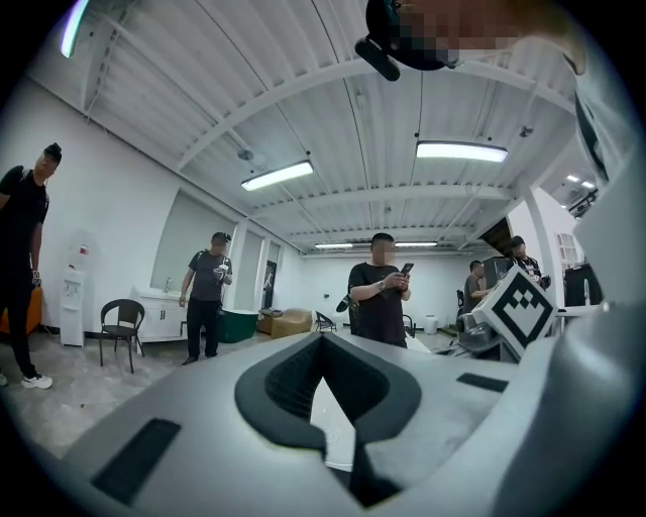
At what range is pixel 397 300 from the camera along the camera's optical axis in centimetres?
104.7

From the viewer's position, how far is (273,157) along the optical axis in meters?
1.885

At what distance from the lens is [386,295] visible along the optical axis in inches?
40.51

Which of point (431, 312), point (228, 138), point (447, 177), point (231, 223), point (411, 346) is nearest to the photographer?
point (411, 346)

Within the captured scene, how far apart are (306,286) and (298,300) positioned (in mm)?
575

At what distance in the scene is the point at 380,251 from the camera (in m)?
1.154

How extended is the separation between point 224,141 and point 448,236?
550.0 centimetres

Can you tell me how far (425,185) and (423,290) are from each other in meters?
3.337

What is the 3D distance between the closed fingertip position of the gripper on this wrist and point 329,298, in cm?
483.6

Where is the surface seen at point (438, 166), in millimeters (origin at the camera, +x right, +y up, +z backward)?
(1690, 1315, -1675)

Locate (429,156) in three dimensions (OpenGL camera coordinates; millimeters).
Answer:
(1179, 1105, -1268)

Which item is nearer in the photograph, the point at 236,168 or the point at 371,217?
the point at 236,168

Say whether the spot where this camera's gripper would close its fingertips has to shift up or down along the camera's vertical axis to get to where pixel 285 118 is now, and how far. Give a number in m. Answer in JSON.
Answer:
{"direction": "up", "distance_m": 1.600}

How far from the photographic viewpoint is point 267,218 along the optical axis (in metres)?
3.822

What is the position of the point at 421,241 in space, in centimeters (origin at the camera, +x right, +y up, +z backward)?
(273.5, 42.0, -370.8)

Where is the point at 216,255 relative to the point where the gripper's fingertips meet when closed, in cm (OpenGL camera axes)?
(-122.8, 6.8, -146.1)

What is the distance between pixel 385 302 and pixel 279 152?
2202mm

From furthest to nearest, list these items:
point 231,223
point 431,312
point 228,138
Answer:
point 431,312 → point 231,223 → point 228,138

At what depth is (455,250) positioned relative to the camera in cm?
389.0

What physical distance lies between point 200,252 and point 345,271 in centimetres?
397.0

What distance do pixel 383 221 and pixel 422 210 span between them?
0.959 meters

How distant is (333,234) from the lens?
4365 millimetres

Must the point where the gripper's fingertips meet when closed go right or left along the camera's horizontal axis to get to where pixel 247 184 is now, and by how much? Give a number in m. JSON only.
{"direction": "left", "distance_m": 1.093}

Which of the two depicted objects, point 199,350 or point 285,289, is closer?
point 199,350

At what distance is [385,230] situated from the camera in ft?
12.583

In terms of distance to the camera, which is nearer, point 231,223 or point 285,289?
point 231,223

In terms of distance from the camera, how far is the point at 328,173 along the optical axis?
2186mm
